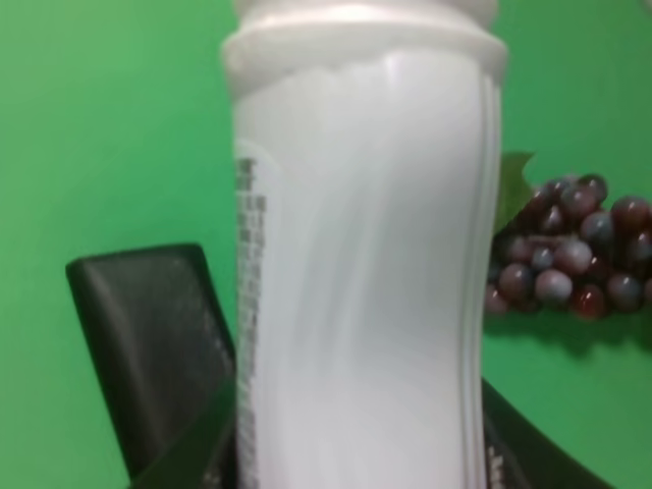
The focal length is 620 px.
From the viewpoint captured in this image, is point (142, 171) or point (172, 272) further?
point (142, 171)

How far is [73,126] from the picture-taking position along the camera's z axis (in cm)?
37.7

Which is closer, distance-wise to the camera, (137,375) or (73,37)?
(137,375)

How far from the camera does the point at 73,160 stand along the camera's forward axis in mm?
371

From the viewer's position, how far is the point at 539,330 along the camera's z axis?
0.36 metres

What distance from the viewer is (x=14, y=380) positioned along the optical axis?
12.94 inches

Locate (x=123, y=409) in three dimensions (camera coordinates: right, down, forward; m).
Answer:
(-0.098, 0.078, 0.300)

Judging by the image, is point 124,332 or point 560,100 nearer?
point 124,332

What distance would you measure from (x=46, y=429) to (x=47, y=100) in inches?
7.62

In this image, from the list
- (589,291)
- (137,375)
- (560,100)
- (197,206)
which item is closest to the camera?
(137,375)

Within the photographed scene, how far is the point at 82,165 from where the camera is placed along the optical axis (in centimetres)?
37.0

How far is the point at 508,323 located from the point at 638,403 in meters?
0.08

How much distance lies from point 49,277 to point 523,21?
34.7 centimetres

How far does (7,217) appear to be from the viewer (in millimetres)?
356

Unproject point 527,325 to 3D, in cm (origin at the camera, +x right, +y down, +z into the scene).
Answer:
(11.6, 4.6, 36.3)

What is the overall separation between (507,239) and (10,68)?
315 millimetres

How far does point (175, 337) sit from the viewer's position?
31.2 centimetres

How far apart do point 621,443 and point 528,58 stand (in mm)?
250

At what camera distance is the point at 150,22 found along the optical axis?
405mm

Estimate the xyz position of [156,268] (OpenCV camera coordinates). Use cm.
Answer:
(-8.9, 1.2, 32.4)

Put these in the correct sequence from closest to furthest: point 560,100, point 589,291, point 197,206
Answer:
point 589,291 → point 197,206 → point 560,100

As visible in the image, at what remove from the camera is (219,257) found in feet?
1.18

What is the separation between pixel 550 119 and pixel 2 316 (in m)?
0.35
